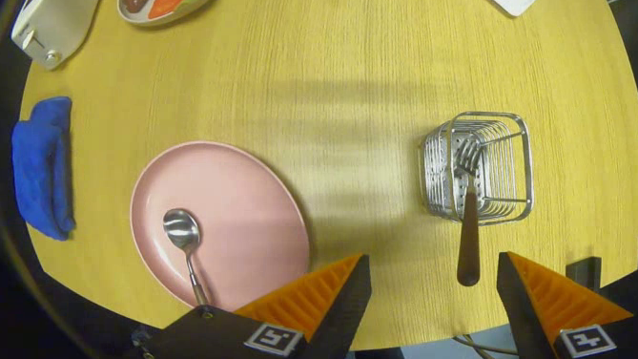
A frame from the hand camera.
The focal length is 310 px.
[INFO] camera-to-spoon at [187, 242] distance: 32cm
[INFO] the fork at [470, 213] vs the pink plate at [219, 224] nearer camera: the fork
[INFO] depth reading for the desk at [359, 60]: 34cm
